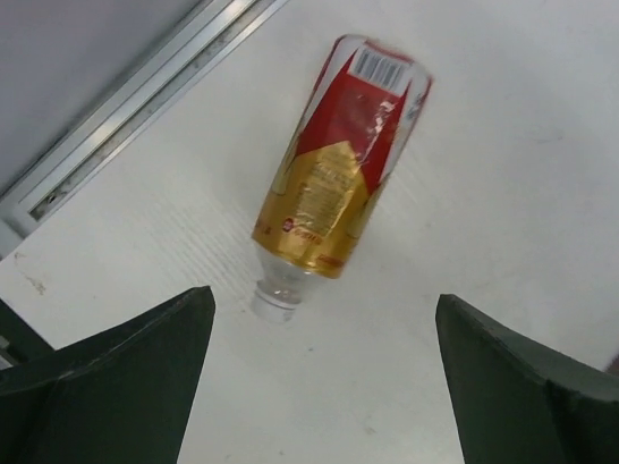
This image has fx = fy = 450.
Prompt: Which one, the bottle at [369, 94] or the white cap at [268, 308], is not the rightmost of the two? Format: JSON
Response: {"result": "the white cap"}

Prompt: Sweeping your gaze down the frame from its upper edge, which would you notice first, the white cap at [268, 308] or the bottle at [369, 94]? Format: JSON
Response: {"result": "the bottle"}

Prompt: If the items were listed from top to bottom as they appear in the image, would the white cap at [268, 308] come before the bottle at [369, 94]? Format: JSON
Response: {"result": "no"}

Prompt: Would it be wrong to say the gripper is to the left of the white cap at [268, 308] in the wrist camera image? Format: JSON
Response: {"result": "yes"}

